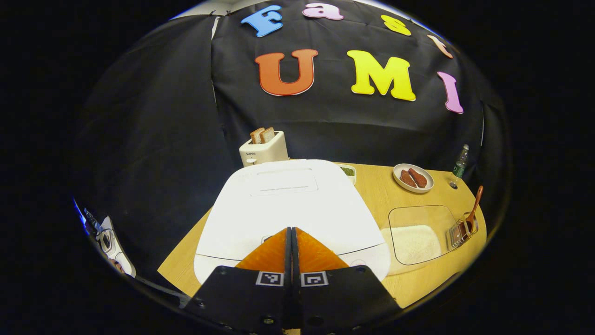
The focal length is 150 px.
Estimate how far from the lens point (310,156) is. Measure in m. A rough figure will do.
0.77m
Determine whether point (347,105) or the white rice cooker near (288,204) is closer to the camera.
the white rice cooker near (288,204)
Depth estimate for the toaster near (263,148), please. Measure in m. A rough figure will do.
0.46m
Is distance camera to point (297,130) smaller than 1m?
yes
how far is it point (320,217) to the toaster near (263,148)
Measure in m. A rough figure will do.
0.35m
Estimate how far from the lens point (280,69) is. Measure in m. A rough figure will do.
0.55m
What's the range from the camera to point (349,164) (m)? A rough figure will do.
0.65m
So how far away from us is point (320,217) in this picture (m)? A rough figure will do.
0.17m
